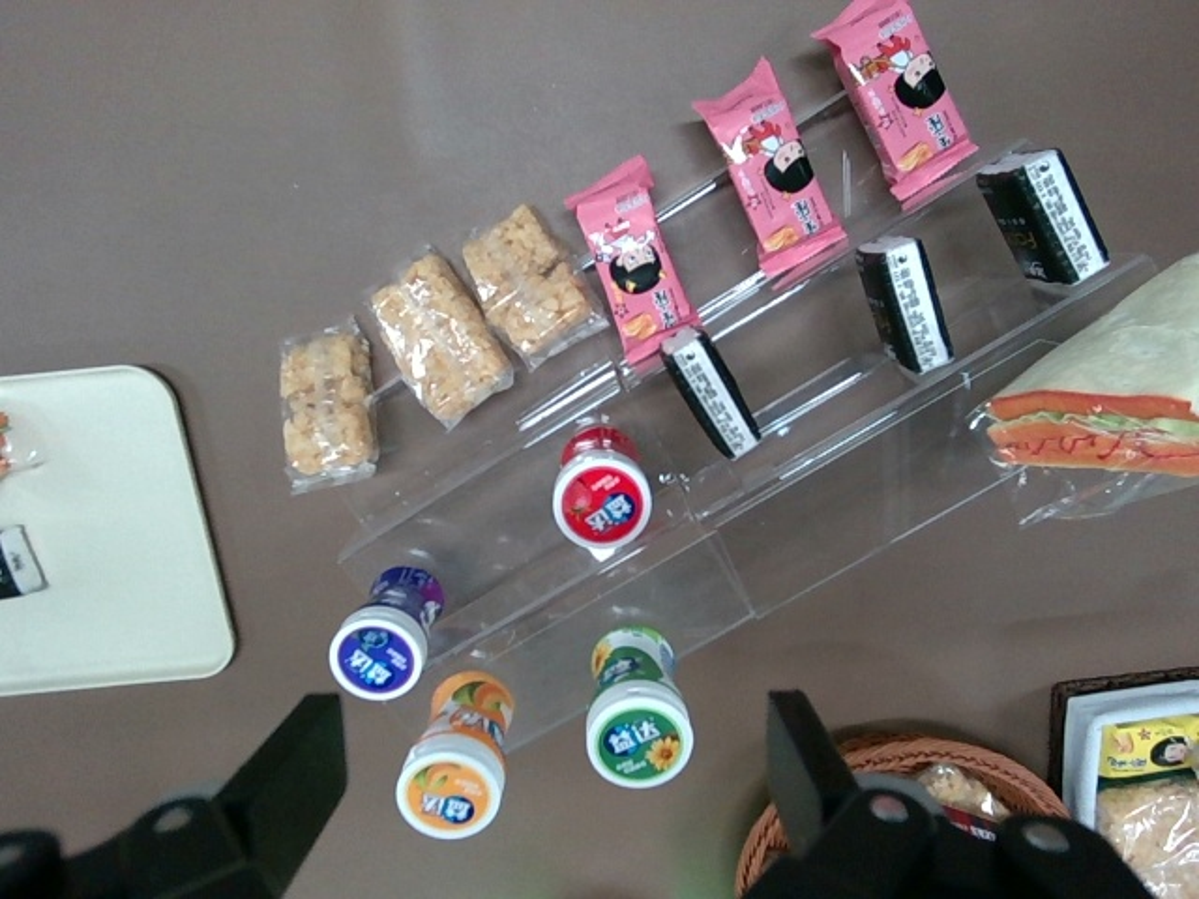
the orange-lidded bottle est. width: 1.9 inches
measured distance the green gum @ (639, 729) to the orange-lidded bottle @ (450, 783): 4.0 inches
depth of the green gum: 14.5 inches
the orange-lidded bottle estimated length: 3.6 inches
